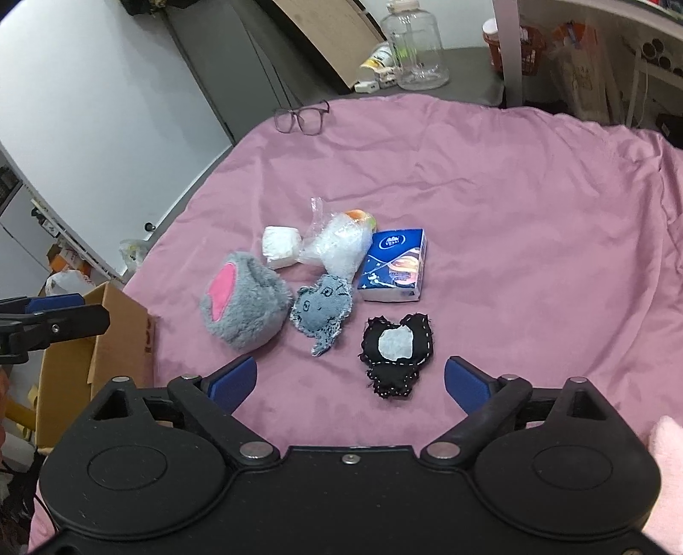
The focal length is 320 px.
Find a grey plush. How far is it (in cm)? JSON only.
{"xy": [255, 315], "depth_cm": 26.4}
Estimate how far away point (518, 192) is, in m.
0.31
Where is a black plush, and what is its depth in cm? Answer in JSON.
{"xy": [395, 378], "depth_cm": 22.3}
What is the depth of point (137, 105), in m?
1.03
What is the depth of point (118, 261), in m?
1.17
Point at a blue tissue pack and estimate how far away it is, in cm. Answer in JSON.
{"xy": [392, 270], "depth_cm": 27.4}
